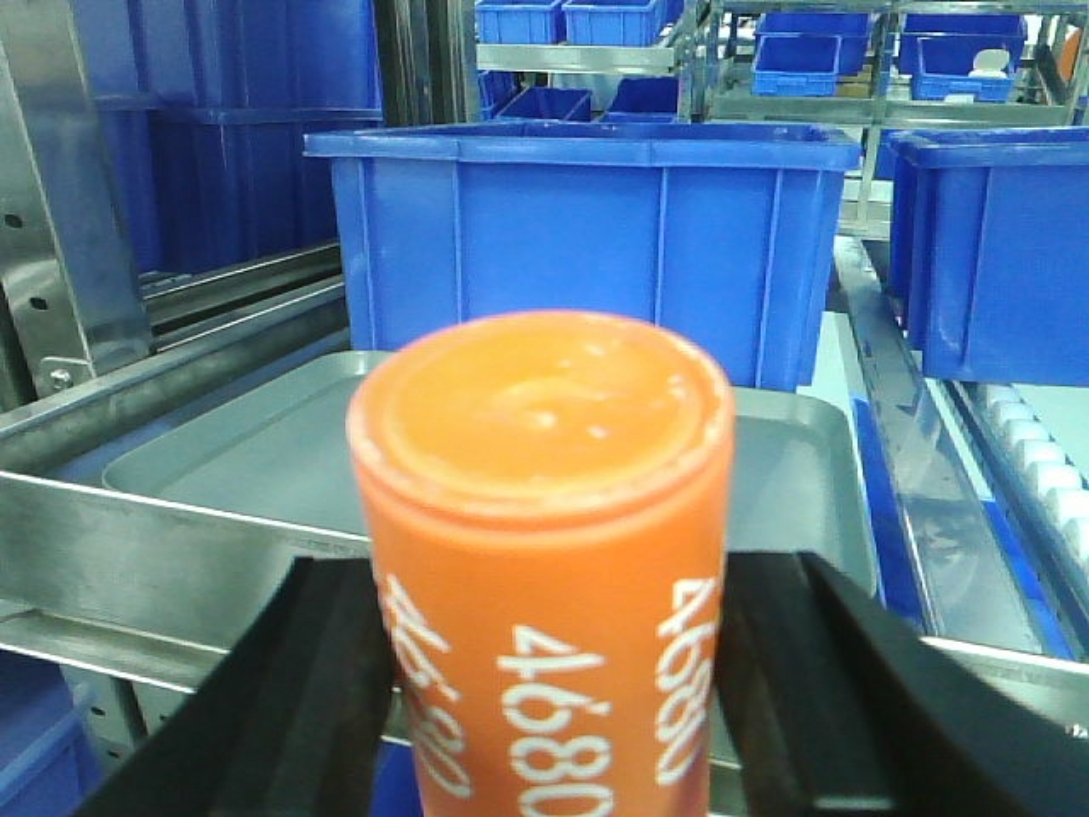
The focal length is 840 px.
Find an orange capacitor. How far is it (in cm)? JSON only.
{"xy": [541, 509], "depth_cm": 8.0}
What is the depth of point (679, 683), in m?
0.096
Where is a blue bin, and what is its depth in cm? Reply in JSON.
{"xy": [579, 256], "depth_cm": 54.9}
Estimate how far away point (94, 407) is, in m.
0.493
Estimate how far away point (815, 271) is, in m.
0.520
